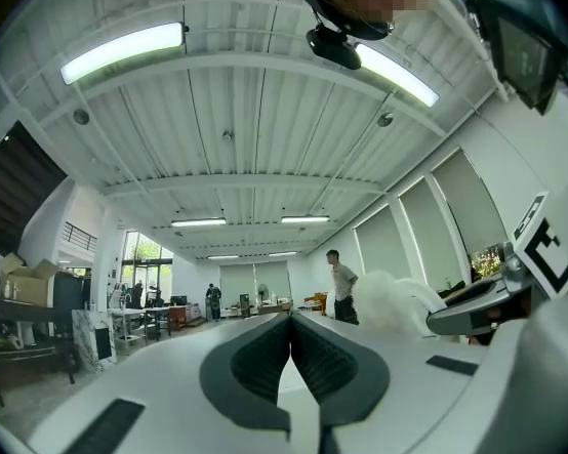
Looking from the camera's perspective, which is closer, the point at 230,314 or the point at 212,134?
the point at 212,134

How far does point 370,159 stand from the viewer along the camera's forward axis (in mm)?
2409

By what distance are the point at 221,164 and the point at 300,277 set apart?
5.452 m

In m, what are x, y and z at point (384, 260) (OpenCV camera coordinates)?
(2.508, 0.820, 3.375)

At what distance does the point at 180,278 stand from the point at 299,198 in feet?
19.501

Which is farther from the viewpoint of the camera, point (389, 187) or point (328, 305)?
point (328, 305)

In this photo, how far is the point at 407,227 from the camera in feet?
8.962

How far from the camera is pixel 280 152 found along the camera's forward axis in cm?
219.0

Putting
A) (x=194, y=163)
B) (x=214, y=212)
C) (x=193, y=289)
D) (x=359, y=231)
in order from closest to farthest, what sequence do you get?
(x=194, y=163), (x=214, y=212), (x=359, y=231), (x=193, y=289)

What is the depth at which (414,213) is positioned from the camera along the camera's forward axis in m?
2.630

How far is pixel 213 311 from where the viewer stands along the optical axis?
5.564 metres

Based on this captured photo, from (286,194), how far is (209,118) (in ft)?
6.465

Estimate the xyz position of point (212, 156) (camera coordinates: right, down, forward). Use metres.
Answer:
(-1.034, -1.038, 2.060)

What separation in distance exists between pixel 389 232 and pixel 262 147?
3.321 meters

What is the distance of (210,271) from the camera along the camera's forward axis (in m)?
6.052

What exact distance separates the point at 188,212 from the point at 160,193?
85.0cm

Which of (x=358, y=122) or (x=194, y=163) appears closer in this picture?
(x=358, y=122)

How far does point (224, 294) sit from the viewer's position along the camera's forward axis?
5.773m

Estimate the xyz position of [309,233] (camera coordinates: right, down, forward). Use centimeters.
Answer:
(87.7, 21.3, 534.9)

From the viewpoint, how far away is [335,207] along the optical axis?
3.913 m

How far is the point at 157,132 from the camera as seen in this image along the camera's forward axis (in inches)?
58.77

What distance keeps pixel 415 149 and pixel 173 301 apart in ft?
28.701

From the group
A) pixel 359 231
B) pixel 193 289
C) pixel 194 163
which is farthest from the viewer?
pixel 193 289
